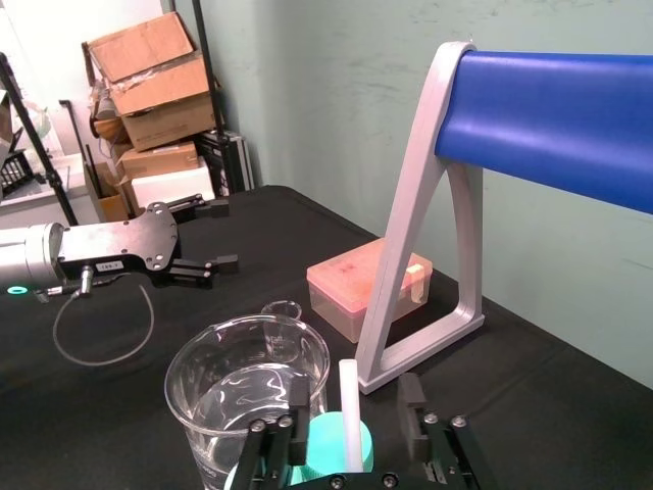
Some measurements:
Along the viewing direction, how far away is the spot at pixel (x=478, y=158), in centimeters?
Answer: 25.8 centimeters or so.
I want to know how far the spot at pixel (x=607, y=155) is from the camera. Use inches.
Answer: It's about 7.9 inches away.
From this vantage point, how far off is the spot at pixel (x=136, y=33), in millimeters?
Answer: Looks like 1513 millimeters.
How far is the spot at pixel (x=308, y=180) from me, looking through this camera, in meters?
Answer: The camera is 1.342 meters from the spot at pixel (x=308, y=180).
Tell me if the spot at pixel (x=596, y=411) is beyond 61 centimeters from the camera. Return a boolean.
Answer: False
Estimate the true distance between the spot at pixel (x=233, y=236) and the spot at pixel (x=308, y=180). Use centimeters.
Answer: Straight line: 73.8 centimeters.
